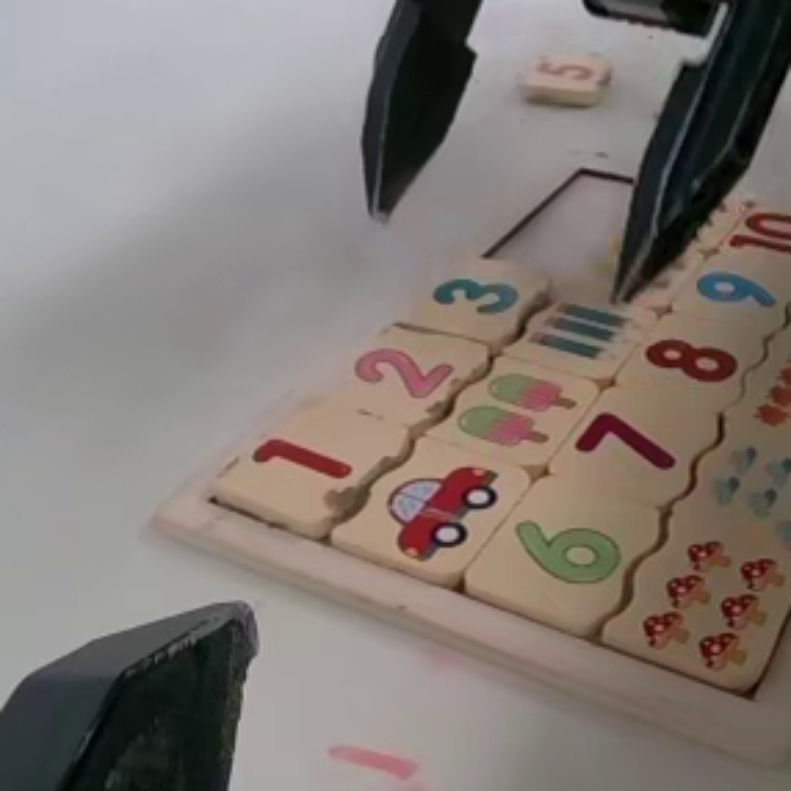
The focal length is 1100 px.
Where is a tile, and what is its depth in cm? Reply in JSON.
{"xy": [560, 562], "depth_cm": 20.5}
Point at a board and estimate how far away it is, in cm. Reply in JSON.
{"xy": [706, 645], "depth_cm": 18.9}
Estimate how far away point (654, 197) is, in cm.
23.8
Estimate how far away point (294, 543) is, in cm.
21.0
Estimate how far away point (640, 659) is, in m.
0.191
